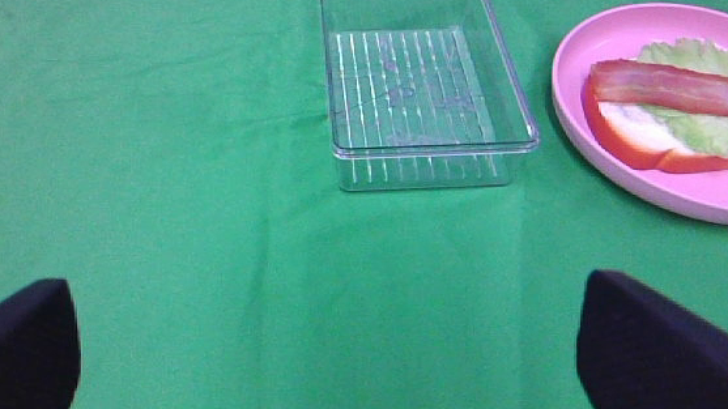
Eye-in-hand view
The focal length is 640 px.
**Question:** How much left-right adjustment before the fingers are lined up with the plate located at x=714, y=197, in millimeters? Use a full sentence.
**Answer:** To be in line with the plate located at x=714, y=197, the fingertips should slide 263 millimeters right.

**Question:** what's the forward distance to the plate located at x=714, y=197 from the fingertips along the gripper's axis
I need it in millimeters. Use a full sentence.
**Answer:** Projected onto the approach axis, the distance from the fingertips to the plate located at x=714, y=197 comes to 290 millimeters.

